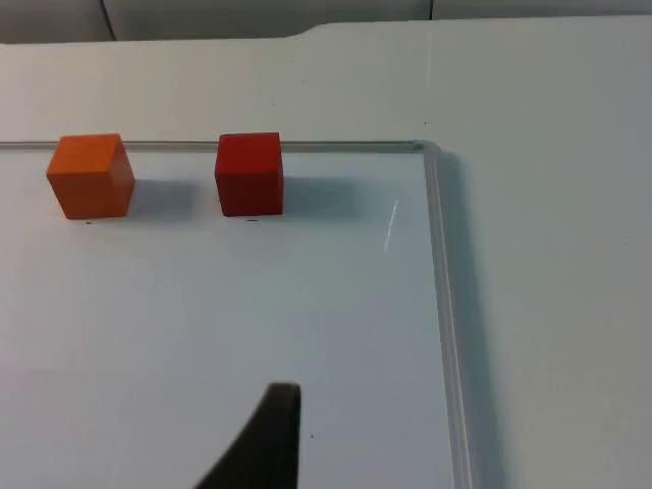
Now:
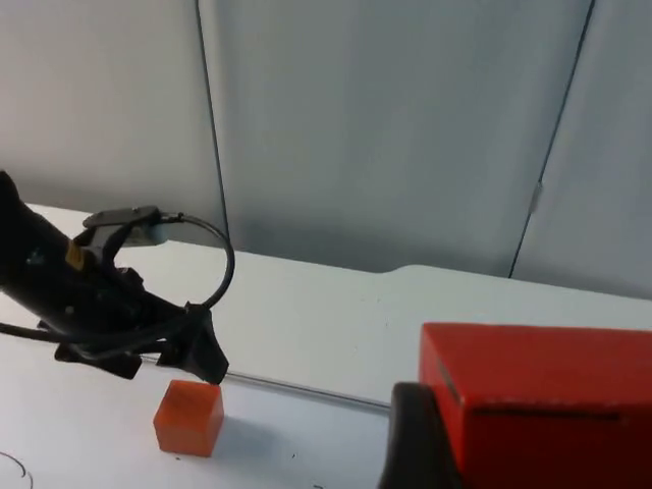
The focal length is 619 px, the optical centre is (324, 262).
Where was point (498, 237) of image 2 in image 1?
out of view
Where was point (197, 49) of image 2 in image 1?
out of view
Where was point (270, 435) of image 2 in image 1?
[190, 188]
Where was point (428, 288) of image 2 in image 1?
[343, 43]
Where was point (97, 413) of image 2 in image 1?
out of view
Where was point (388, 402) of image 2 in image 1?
[315, 143]
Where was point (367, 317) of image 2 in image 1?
[281, 77]
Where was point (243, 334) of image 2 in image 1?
[145, 111]
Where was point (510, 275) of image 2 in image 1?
[429, 24]
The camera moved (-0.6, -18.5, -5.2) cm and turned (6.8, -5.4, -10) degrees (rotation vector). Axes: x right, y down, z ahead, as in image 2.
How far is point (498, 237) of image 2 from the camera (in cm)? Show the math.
Match in image 1: out of view, so can't triangulate
Depth: about 80.2 cm
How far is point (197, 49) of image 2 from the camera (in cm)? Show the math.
Match in image 1: out of view, so can't triangulate
Depth: about 71.8 cm
